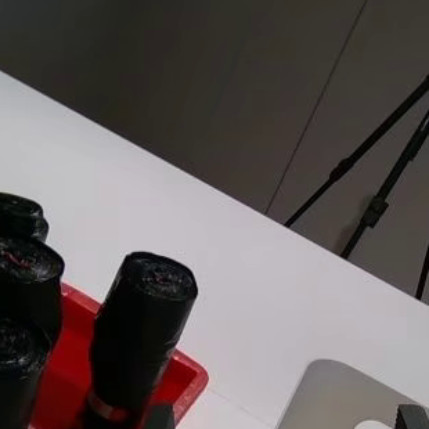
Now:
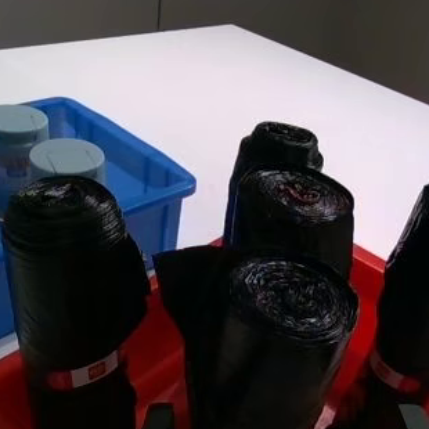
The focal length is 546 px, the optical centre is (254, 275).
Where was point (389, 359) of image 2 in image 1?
[101, 394]
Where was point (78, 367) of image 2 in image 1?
out of view
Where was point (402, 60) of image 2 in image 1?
[168, 121]
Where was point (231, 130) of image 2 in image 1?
out of view
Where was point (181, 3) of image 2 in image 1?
out of view
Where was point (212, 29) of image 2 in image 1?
out of view
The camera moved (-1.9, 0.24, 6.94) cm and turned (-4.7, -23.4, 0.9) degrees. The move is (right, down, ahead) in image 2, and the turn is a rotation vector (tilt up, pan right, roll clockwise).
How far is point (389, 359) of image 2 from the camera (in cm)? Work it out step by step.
Same point in image 1: (101, 394)
Lens distortion: small
Without the rotation = (101, 394) rotated by (4.7, 23.4, -0.9) degrees = (330, 345)
Disparity in x = 330 - 389 = -59 px
Pixels from centre = 330 - 254 = 76 px
Depth = (focal length * move right - pixels from centre * move ahead) / disparity = (546 * (-1.9) - 76 * 6.94) / (-59) = (-1037.4 - 527.44) / (-59) = -1564.84 / (-59) = 26.5 cm
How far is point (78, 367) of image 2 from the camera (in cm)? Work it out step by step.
Same point in image 1: out of view, so can't triangulate
Estimated depth: about 21.8 cm
